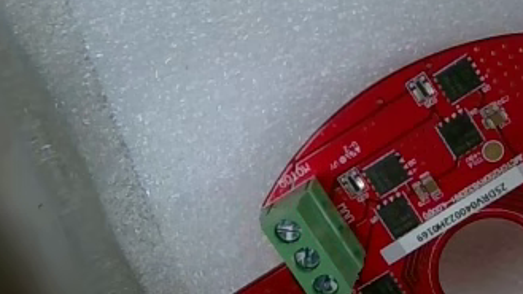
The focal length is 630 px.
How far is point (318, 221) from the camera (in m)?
0.106
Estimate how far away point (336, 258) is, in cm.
10.6
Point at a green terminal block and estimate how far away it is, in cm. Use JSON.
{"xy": [307, 231], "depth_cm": 10.3}
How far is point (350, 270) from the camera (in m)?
0.108
